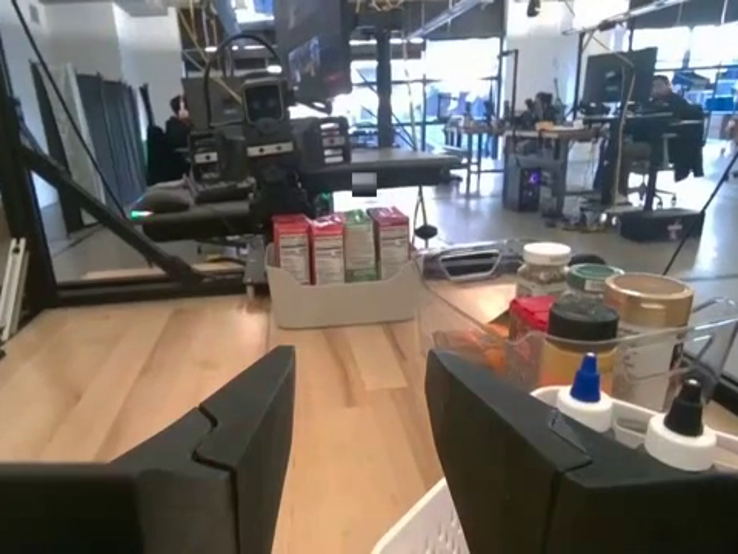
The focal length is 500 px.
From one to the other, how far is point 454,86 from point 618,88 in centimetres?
139.5

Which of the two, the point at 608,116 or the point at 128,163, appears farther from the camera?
the point at 128,163

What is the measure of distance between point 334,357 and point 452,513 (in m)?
0.311

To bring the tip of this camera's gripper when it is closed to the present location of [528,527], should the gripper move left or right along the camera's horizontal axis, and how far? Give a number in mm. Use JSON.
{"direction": "right", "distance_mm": 20}

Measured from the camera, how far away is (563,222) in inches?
174.08

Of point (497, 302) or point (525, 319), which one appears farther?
point (497, 302)

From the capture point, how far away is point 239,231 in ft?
3.554

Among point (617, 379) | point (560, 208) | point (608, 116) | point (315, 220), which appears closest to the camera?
point (617, 379)

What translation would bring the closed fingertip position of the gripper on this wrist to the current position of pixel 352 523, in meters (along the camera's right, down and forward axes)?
(-0.011, 0.140, 0.211)

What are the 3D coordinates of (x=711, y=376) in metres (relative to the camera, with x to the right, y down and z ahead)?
(0.259, 0.076, 0.403)

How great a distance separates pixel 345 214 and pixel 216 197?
585 millimetres

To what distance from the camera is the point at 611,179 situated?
4.252 m

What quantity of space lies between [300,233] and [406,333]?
176mm

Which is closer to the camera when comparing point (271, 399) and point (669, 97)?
point (271, 399)

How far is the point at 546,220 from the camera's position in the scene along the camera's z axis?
4514 mm

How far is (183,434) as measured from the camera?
0.064m

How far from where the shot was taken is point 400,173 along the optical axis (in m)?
1.168

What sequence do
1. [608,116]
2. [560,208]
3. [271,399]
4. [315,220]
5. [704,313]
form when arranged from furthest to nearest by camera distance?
1. [560,208]
2. [608,116]
3. [315,220]
4. [704,313]
5. [271,399]

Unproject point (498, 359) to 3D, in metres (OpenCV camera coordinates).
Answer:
(0.122, 0.079, 0.489)

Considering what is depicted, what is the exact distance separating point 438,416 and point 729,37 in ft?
19.598

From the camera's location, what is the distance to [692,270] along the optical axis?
3.265 meters

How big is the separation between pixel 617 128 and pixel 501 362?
4.230m

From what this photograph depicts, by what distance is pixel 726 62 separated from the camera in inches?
186.98

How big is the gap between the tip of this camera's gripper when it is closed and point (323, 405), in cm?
35.9

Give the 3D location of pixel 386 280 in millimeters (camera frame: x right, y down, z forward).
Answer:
(20, 5, 614)

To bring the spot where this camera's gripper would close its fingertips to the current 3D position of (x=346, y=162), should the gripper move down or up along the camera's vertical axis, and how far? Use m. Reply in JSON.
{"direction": "up", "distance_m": 0.157}

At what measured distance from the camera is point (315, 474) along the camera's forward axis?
365mm
